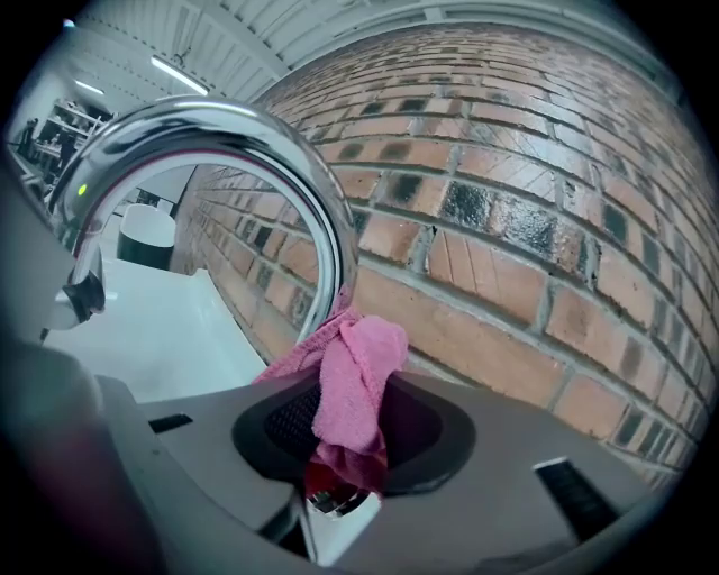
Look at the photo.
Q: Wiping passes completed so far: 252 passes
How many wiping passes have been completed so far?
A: 252 wiping passes have been completed so far.
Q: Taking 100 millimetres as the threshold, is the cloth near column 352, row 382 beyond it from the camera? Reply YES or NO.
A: NO
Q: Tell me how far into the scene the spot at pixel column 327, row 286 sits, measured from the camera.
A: 92 millimetres
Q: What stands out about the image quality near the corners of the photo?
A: The corners are dark because the wide fisheye view is rounded off there.
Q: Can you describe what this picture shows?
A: A fisheye view from a gripper shows it holding a pink cloth against a curved, shiny chrome faucet, with a white surface below and a brick wall behind.
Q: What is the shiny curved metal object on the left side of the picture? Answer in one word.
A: Faucet
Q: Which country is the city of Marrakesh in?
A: Marrakesh is in Morocco.
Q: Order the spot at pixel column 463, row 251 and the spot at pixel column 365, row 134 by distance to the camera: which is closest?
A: The spot at pixel column 463, row 251
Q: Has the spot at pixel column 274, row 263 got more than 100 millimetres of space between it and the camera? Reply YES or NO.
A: YES
